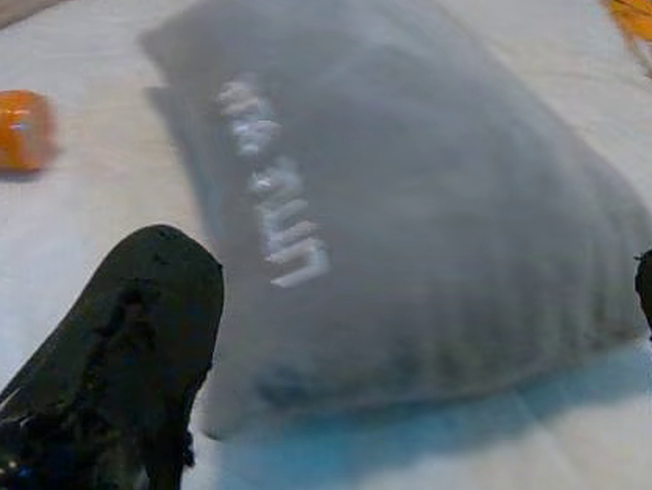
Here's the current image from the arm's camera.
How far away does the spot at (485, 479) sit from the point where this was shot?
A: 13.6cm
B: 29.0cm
B
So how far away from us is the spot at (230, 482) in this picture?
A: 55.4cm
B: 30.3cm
B
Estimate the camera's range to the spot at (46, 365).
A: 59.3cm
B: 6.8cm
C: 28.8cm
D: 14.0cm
B
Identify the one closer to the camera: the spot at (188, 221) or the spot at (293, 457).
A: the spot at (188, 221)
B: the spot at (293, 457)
B
